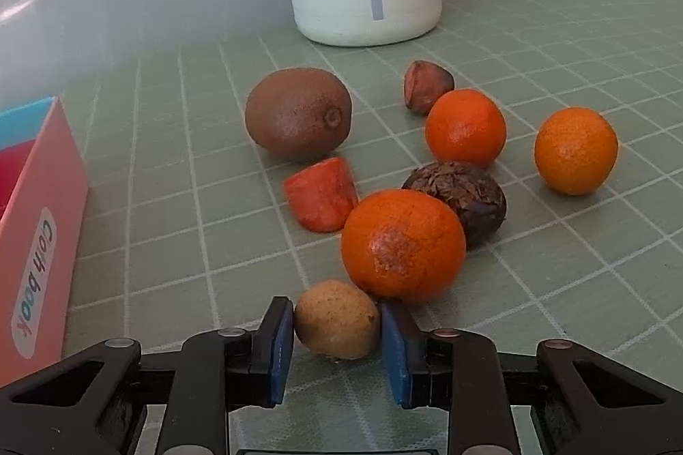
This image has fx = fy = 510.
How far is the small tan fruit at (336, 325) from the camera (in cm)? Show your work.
Actual size ≈ 2.2 cm
Edge pixels: (335, 359), (339, 280)
Apparent size = √((339 - 335)² + (359 - 280)²) = 79 px
Distance from the camera = focal length · actual size / apparent size = 510 · 2.2 / 79 = 14.2 cm
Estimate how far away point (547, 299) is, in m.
0.168
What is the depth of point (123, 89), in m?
0.383
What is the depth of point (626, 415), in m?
0.064
